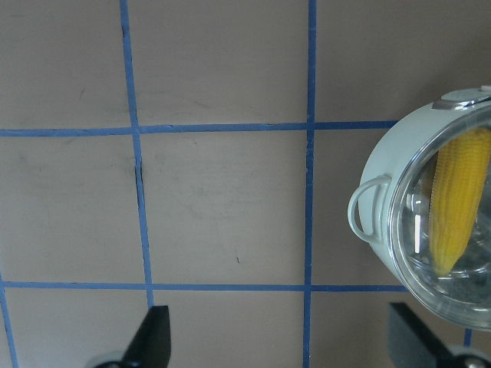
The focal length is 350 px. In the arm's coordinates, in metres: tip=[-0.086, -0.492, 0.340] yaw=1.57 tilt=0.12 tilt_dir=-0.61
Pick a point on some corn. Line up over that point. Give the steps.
Corn: pixel (462, 161)
Where the gripper would land: (273, 175)
Gap right in the picture: about 0.205 m
Gap up in the picture: about 0.032 m
Picture right, in the arm's axes = (cos(yaw), sin(yaw)) = (cos(1.57), sin(1.57)) = (0.001, 1.000)
Picture up, in the arm's axes = (-sin(yaw), cos(yaw)) = (-1.000, 0.001)
Move = gap right * picture right + gap up * picture up = 0.205 * (0.001, 1.000) + 0.032 * (-1.000, 0.001) = (-0.032, 0.205) m
Target = tip + move = (-0.086, -0.492) + (-0.032, 0.205) = (-0.118, -0.287) m
Length of the move = sqrt((-0.032)^2 + 0.205^2) = 0.207 m
Lined up to begin with (within 0.02 m)? 0.207 >= 0.02, so no
